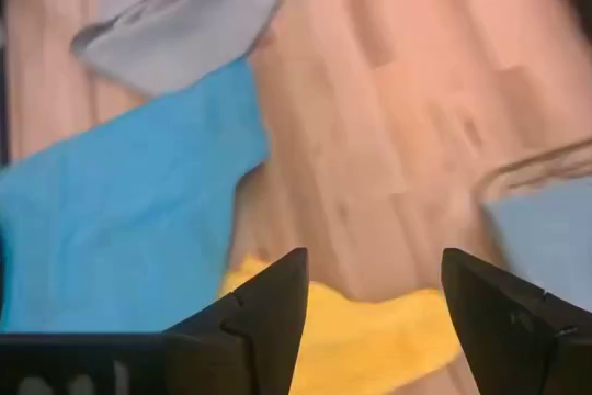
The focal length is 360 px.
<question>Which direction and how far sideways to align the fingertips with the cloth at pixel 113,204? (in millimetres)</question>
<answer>Left by 295 millimetres</answer>
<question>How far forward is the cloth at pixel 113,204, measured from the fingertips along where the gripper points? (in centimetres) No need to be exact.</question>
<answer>31 centimetres</answer>
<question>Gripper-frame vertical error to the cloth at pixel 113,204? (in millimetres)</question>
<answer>Down by 103 millimetres</answer>
